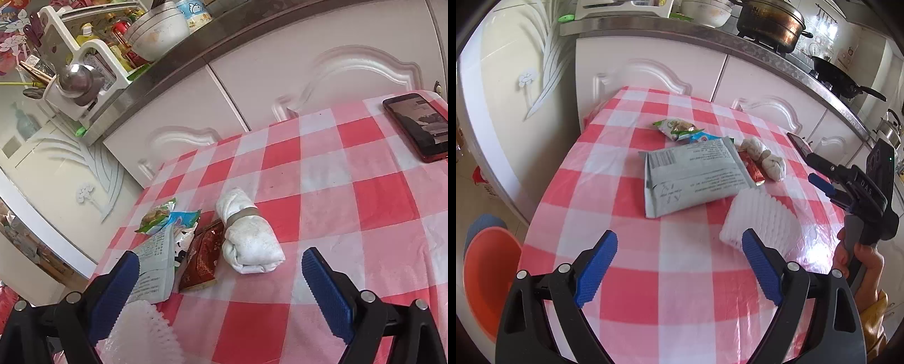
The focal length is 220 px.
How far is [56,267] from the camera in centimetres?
180.4

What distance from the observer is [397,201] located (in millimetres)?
140

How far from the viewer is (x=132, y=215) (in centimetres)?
41.5

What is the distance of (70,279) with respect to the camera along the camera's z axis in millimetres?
1755

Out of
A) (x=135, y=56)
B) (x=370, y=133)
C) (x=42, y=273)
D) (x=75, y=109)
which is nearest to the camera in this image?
(x=370, y=133)

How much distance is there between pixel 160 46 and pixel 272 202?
0.350m

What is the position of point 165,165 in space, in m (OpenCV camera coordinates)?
(-0.144, -0.042, 0.515)

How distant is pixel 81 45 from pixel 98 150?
0.357 meters

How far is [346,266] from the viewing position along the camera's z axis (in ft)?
0.439

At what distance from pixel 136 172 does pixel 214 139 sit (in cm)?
29.3

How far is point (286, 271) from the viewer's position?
16.2 cm

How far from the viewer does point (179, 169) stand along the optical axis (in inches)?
17.65

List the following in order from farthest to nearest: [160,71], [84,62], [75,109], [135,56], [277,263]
[135,56]
[75,109]
[84,62]
[160,71]
[277,263]

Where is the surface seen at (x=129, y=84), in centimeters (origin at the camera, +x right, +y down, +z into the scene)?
(-19.2, -20.3, 38.0)

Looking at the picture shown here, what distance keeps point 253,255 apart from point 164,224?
0.159m

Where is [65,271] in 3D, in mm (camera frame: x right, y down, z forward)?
(-1875, 1033, 1877)

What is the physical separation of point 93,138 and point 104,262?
361 mm

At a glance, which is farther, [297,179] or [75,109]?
[75,109]

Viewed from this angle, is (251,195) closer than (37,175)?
Yes

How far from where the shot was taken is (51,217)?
0.461m

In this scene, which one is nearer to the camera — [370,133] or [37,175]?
[370,133]

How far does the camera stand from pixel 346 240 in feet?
0.489

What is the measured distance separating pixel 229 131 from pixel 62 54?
1.539 feet
